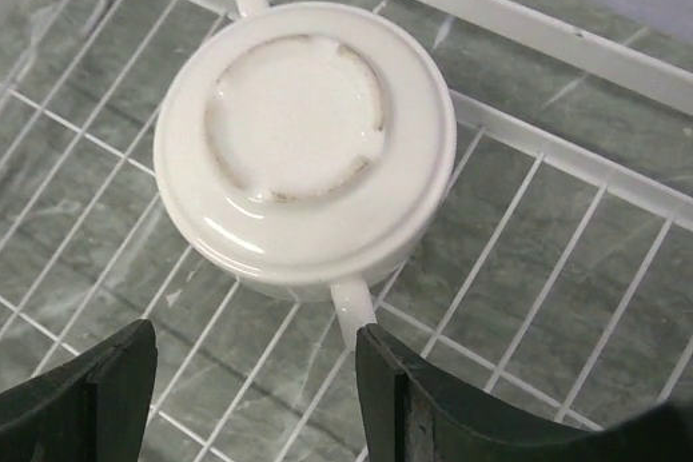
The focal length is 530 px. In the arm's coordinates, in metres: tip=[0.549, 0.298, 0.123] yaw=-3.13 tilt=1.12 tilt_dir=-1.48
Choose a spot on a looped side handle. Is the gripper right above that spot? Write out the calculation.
Looped side handle: pixel (350, 294)
Spot straight below the gripper: (306, 353)
Error right in the picture ≈ 0.024 m
Error up in the picture ≈ 0.014 m
Picture right, in the arm's axes = (cos(yaw), sin(yaw)) = (cos(-3.13), sin(-3.13)) = (-1.000, -0.012)
Picture up, in the arm's axes = (-sin(yaw), cos(yaw)) = (0.012, -1.000)
Move = error right * picture right + error up * picture up = 0.024 * (-1.000, -0.012) + 0.014 * (0.012, -1.000) = (-0.024, -0.014) m
Goal = tip + move = (0.549, 0.298) + (-0.024, -0.014) = (0.525, 0.284) m
Distance to move = sqrt((-0.024)^2 + (-0.014)^2) = 0.028 m
Lined up (within 0.02 m)? 0.028 >= 0.02, so no
